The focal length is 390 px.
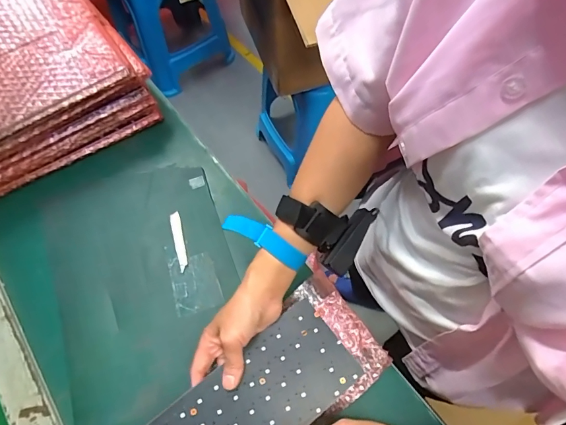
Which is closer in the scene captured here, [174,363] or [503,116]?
[503,116]

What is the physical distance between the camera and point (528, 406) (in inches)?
16.43

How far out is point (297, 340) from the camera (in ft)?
1.30

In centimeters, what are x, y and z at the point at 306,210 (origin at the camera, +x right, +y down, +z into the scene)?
(2.1, -0.2, 35.7)

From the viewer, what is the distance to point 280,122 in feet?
5.19

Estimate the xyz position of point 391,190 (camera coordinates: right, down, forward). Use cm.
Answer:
(11.8, -2.4, 42.7)

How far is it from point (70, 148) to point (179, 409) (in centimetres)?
36.7

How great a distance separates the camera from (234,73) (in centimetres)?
177.0

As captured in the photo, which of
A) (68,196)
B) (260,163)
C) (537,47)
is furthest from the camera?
(260,163)

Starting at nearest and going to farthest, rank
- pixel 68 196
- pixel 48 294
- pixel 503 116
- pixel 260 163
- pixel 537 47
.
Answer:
pixel 537 47 → pixel 503 116 → pixel 48 294 → pixel 68 196 → pixel 260 163

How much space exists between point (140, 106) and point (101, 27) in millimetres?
111

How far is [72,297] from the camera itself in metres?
0.45

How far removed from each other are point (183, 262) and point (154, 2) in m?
1.25

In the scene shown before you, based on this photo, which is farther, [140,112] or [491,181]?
[140,112]

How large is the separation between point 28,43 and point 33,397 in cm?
42.1

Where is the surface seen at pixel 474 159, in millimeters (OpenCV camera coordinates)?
(110, -30, 224)

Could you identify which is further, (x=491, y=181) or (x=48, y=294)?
(x=48, y=294)

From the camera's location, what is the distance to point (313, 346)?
39.4 cm

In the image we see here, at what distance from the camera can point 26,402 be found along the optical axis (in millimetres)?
401

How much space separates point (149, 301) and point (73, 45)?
336 mm

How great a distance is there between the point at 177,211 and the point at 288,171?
1.02 m

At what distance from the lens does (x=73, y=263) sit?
1.546 feet

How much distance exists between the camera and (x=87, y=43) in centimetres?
49.7
